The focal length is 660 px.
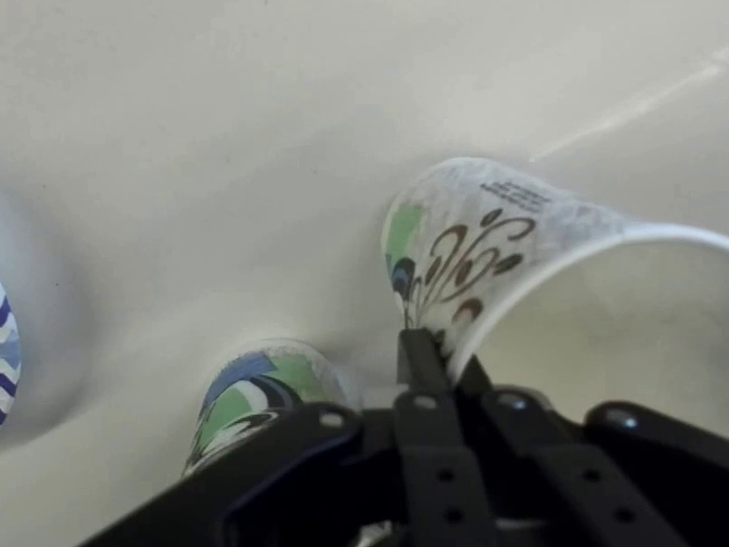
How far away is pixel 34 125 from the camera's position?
222mm

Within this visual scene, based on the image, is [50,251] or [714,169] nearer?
[50,251]

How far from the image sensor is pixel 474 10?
0.229 m

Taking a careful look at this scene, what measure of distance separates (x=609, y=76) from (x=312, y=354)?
0.154m

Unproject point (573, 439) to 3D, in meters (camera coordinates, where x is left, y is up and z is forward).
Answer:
(-0.036, -0.029, 0.116)

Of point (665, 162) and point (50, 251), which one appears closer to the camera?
point (50, 251)

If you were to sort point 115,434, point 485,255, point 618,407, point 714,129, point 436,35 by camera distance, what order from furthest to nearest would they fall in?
point 115,434
point 714,129
point 436,35
point 485,255
point 618,407

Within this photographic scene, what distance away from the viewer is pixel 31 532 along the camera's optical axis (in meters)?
0.305

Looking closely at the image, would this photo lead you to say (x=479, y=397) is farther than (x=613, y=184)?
No

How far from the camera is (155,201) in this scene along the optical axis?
0.241 metres

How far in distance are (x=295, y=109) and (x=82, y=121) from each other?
74mm

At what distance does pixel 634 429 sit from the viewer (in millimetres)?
119

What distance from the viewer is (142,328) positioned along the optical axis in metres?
0.264

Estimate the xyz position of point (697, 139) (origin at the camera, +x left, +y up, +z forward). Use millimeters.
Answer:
(-125, 51, 263)

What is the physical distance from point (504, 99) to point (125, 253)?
0.152 m

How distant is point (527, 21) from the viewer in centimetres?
23.3

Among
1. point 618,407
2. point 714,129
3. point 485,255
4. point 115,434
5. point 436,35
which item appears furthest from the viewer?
point 115,434

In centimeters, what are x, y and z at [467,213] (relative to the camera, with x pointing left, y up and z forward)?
(-2.7, 1.6, 17.9)

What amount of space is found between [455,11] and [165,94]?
10.2 cm

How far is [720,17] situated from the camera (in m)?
0.243

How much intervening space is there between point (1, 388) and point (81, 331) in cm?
3.9

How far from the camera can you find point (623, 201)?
0.271 metres

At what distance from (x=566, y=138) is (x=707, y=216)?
73 millimetres
